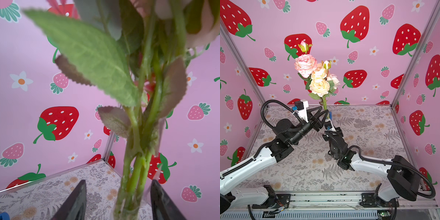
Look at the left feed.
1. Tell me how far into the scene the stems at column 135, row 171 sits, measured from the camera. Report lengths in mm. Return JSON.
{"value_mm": 87}
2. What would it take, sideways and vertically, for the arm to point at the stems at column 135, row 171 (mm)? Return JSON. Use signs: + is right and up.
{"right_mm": 11, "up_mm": 15}
